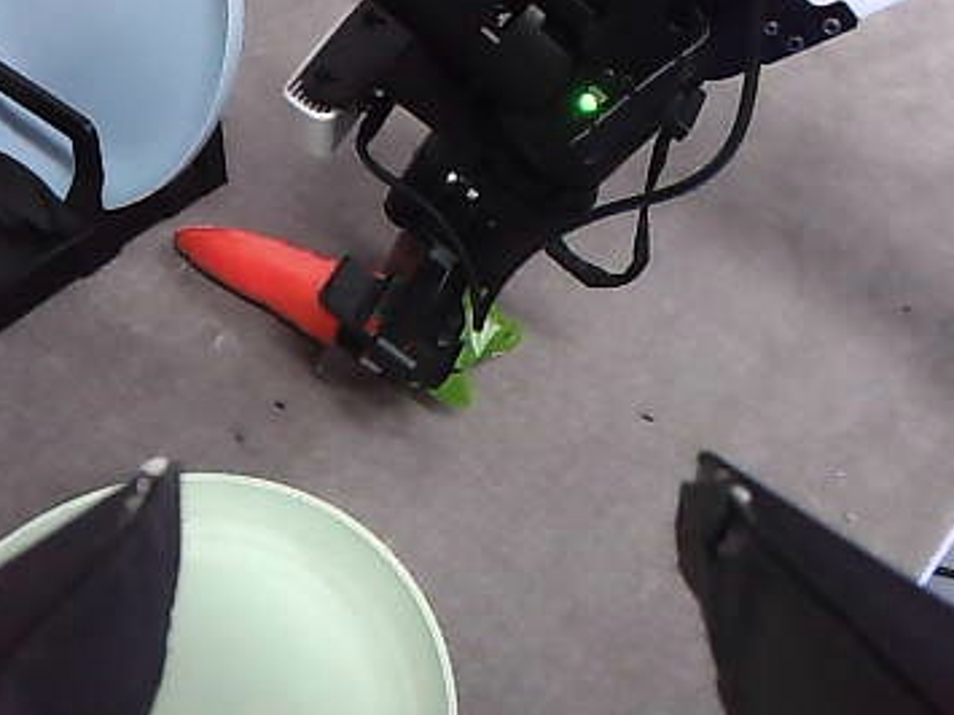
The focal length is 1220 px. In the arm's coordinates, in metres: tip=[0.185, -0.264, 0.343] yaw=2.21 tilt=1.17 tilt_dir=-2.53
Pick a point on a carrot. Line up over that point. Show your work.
Carrot: at (262, 280)
Spot straight below the gripper: below the picture
Gap right in the picture ~ -0.066 m
Gap up in the picture ~ 0.326 m
Picture right, in the arm's axes = (cos(yaw), sin(yaw)) = (cos(2.21), sin(2.21)) = (-0.597, 0.803)
Picture up, in the arm's axes = (-sin(yaw), cos(yaw)) = (-0.803, -0.597)
Move = gap right * picture right + gap up * picture up = -0.066 * (-0.597, 0.803) + 0.326 * (-0.803, -0.597) = (-0.222, -0.248) m
New position = tip + move = (0.185, -0.264) + (-0.222, -0.248) = (-0.037, -0.512) m
Length of the move = sqrt((-0.222)**2 + (-0.248)**2) = 0.333 m
Lined up to begin with (within 0.02 m)? 0.333 >= 0.02, so no
